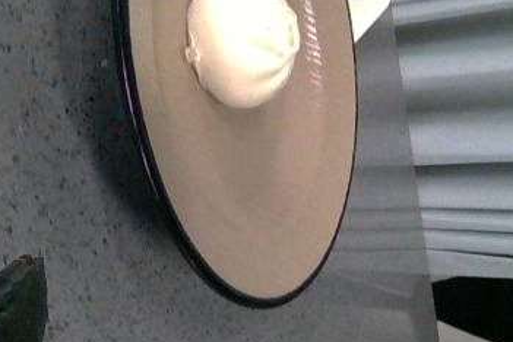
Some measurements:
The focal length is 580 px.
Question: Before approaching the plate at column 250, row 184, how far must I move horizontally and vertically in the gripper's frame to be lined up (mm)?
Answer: The gripper should go 4 millimeters right and 87 millimeters down.

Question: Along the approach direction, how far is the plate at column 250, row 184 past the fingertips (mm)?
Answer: 157 millimeters ahead.

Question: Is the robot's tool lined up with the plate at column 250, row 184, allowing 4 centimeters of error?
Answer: no

